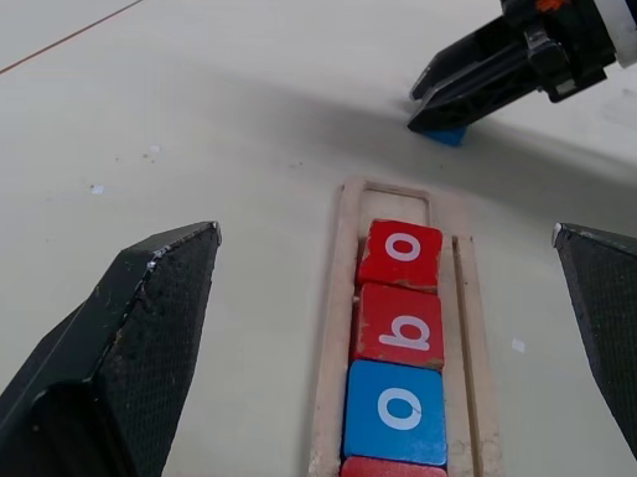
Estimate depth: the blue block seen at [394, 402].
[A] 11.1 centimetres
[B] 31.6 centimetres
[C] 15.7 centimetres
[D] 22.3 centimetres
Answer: [C]
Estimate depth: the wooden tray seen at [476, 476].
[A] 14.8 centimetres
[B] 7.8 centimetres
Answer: [A]
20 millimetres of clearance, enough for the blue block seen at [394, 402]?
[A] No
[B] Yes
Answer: [A]
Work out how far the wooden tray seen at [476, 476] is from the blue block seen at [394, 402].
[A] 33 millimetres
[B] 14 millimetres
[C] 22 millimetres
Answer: [A]
